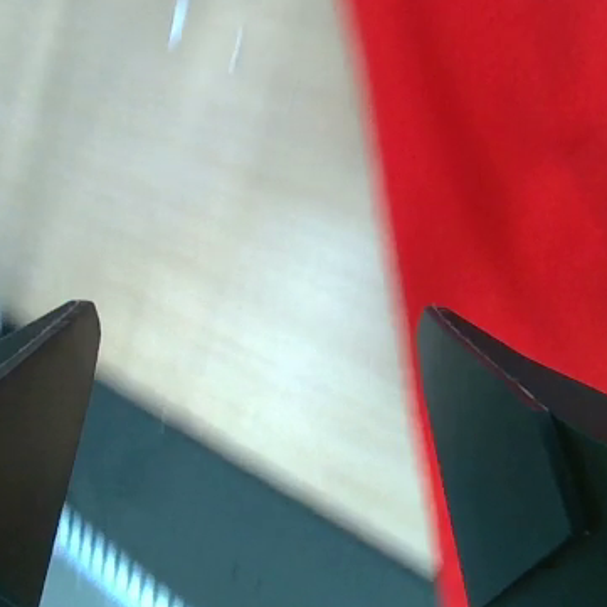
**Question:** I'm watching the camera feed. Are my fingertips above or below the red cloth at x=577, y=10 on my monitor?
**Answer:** The fingertips appear below the red cloth at x=577, y=10 in the image.

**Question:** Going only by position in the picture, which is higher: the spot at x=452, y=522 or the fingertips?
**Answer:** In the picture, the fingertips appear higher than the spot at x=452, y=522.

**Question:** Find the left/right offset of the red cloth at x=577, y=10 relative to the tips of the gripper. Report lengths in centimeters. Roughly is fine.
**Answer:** About 13 cm right, I think.

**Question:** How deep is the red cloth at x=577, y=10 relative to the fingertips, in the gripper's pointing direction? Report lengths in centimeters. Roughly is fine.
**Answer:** 17 cm more.

